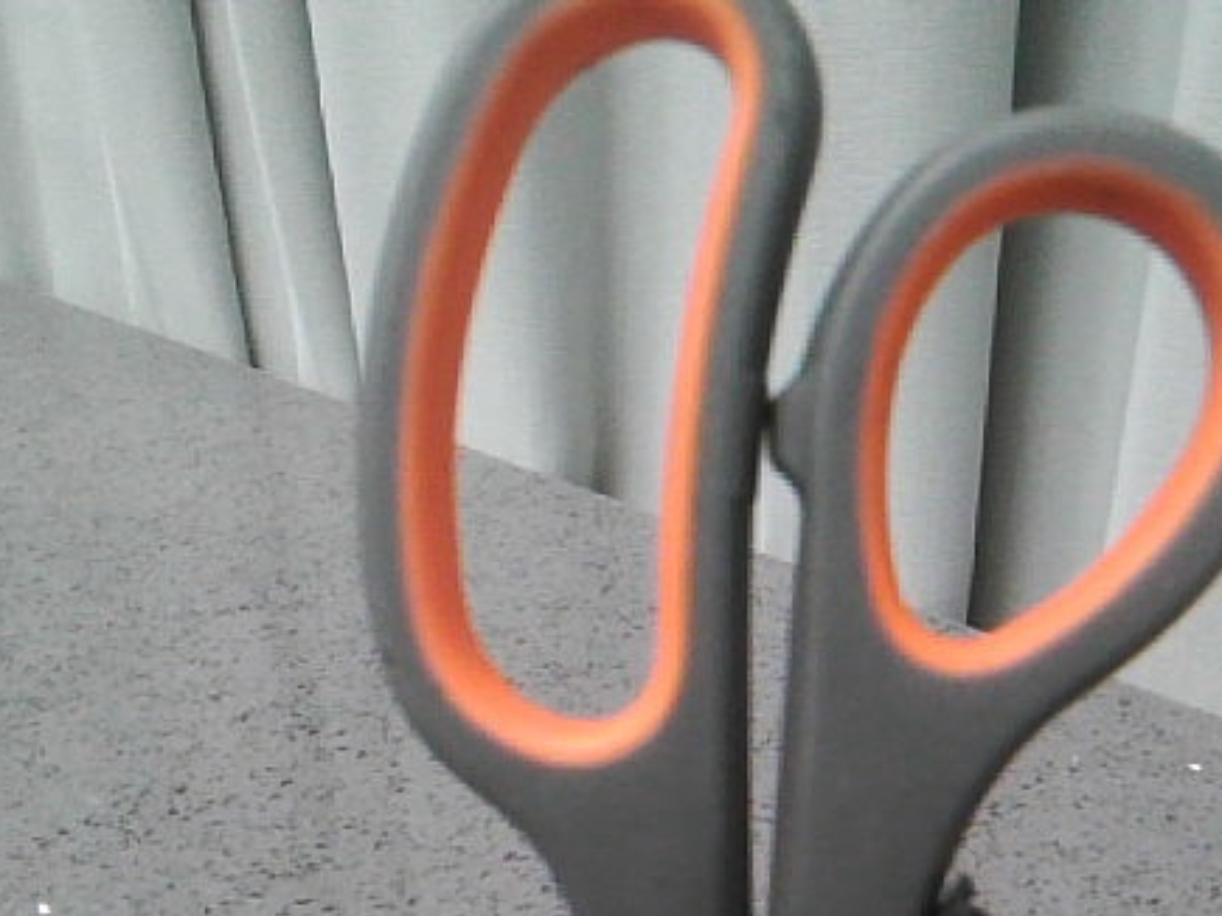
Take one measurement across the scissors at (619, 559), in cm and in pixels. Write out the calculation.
Real size ≈ 5.3 cm
Edges: (362, 475), (1064, 705)
Apparent size = √((1064 - 362)² + (705 - 475)²) = 739 px
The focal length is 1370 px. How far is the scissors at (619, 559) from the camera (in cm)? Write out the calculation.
Distance = focal length · real size / apparent size = 1370 · 5.3 / 739 = 9.8 cm
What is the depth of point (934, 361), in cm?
40.4
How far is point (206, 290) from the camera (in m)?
0.589
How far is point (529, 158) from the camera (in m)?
0.467
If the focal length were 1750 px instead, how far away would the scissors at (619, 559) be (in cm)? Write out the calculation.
Distance = focal length · real size / apparent size = 1750 · 5.3 / 739 = 12.6 cm
